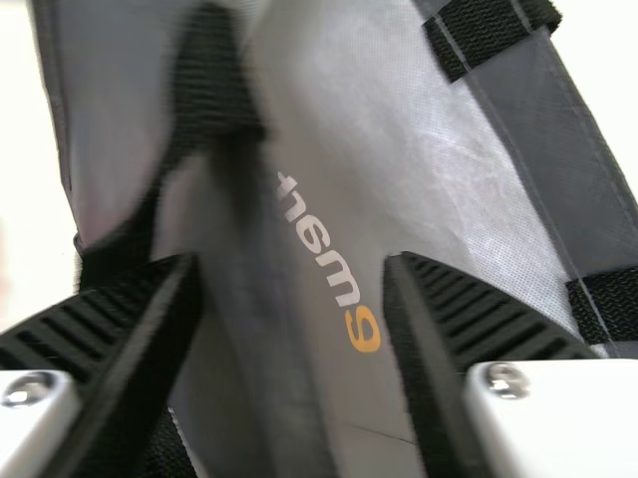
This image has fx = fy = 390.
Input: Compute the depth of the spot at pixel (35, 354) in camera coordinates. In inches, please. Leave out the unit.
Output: 2.9
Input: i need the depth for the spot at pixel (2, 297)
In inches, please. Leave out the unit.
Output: 14.5
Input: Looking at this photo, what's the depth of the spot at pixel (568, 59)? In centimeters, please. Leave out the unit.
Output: 38.9
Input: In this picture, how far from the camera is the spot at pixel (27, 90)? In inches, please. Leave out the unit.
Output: 16.4
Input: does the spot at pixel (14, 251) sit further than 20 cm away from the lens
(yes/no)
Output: yes
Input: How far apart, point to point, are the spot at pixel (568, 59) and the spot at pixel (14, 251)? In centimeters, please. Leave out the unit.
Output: 58.3
